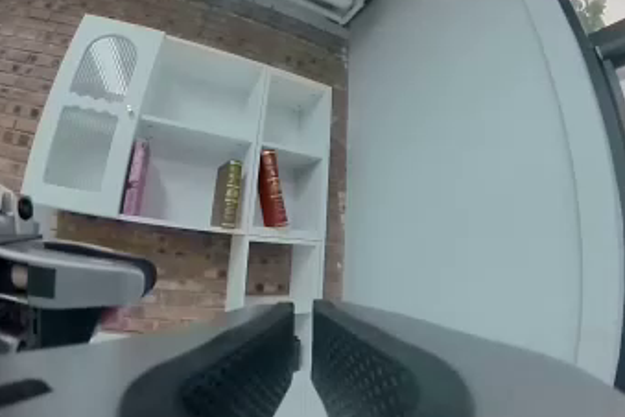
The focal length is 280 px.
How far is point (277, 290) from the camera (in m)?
1.20
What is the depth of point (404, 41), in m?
1.26
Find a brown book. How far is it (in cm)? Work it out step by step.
Position in the image: (227, 190)
Endpoints: (223, 227), (231, 161)
Size in pixels = sqrt((231 - 223)**2 + (227 - 161)**2) = 66 px
Physical size ~ 21.6 cm
Distance from the camera = focal length * physical size / size in pixels = 280 * 21.6 / 66 = 91.6 cm
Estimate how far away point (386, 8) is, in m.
1.43
